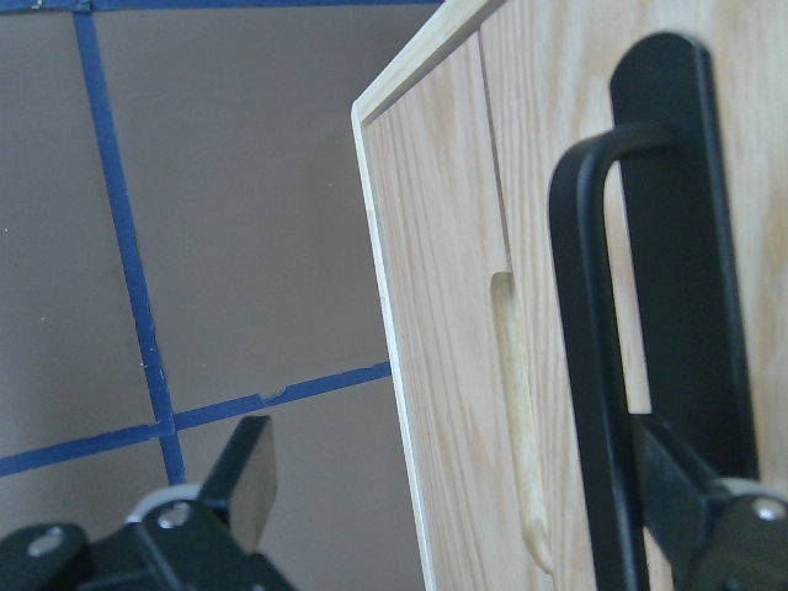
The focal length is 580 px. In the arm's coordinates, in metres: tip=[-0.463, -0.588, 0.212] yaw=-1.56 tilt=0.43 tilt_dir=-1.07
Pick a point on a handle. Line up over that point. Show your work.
Handle: at (591, 371)
Going straight down, the gripper lands at: (308, 356)
Offset right in the picture: about 0.020 m
Offset up in the picture: about 0.021 m (measured in the arm's xy plane; from this camera angle, the point appears below the landing spot)
Picture right, in the arm's axes = (cos(yaw), sin(yaw)) = (cos(-1.56), sin(-1.56)) = (0.011, -1.000)
Picture up, in the arm's axes = (-sin(yaw), cos(yaw)) = (1.000, 0.011)
Move = offset right * picture right + offset up * picture up = 0.020 * (0.011, -1.000) + 0.021 * (1.000, 0.011) = (0.021, -0.020) m
New position = tip + move = (-0.463, -0.588) + (0.021, -0.020) = (-0.442, -0.608) m
Length of the move = sqrt(0.021^2 + (-0.020)^2) = 0.029 m
Lined up to begin with (within 0.02 m)? 0.029 >= 0.02, so no
